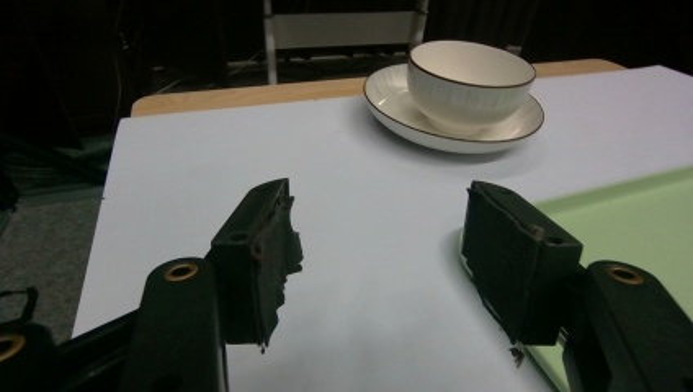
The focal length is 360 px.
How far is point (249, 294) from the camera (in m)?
0.07
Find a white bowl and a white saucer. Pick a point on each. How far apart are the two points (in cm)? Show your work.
White bowl: at (473, 105), depth ≈ 29.9 cm
White saucer: at (386, 90), depth ≈ 40.3 cm
Gap in the image plane ≈ 7.5 cm
Depth gap = 40.3 - 29.9 = 10.4 cm
Straight-line distance = sqrt(gap in the image plane^2 + depth gap^2) = sqrt(7.5^2 + 10.4^2) = 12.8 cm
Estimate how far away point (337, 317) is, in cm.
20.0
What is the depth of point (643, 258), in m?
0.24
